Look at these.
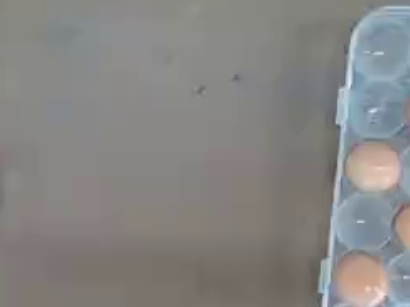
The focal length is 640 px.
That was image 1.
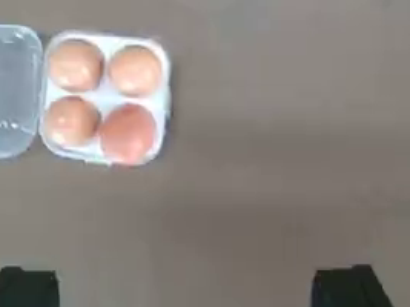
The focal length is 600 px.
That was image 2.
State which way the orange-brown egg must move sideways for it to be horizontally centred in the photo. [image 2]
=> right
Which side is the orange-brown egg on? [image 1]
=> right
